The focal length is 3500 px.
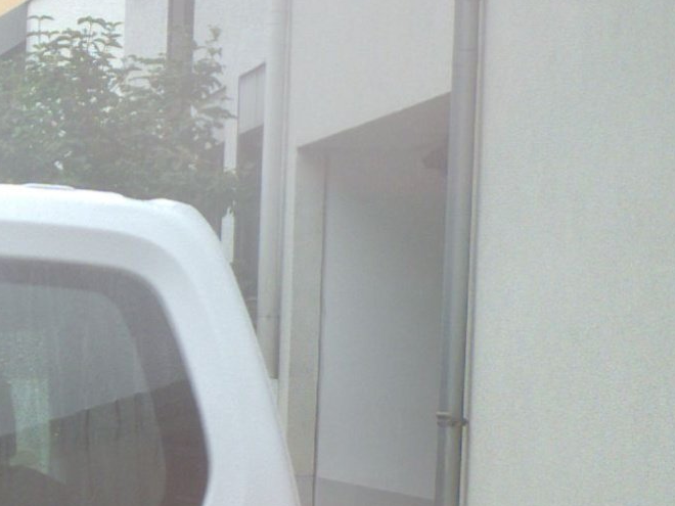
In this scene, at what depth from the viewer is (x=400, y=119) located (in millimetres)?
16980

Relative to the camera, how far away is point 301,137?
19998mm

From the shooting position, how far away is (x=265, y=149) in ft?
74.6

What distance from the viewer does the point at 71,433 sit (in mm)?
5567

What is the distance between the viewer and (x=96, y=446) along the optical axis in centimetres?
559

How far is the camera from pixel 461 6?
15.2 metres

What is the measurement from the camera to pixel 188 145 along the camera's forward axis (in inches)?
805

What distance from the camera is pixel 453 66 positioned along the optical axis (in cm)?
1549
